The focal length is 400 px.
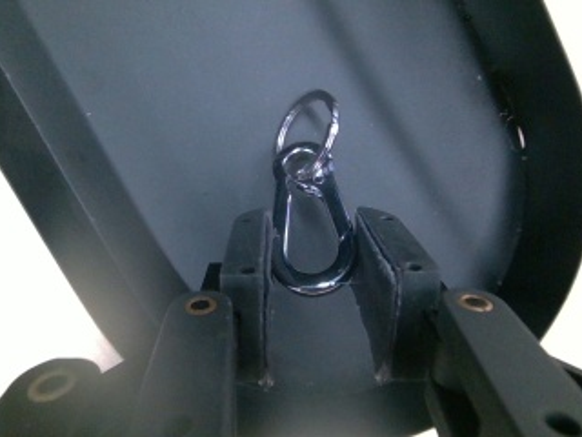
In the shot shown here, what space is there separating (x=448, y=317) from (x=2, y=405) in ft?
0.227

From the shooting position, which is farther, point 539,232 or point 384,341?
point 539,232

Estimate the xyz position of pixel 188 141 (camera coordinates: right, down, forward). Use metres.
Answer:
(-0.036, -0.027, 0.138)

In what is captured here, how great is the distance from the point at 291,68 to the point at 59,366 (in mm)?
115

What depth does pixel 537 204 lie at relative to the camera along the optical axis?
136 mm

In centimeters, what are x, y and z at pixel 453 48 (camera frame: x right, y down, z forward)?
(5.7, -5.9, 13.9)

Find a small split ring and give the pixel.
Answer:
(284, 128)

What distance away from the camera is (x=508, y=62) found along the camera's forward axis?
0.133m

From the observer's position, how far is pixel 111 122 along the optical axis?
13.6 centimetres

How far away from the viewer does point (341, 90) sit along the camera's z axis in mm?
139

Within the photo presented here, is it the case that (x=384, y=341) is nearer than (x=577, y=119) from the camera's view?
Yes

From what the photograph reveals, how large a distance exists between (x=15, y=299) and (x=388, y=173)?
5.59 inches

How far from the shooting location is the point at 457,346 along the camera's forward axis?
65 mm

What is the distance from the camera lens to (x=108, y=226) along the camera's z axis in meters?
0.138

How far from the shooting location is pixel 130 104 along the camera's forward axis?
136mm

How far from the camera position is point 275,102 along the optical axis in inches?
5.46

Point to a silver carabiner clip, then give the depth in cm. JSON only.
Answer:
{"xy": [315, 281], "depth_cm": 10.3}

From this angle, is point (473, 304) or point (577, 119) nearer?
point (473, 304)
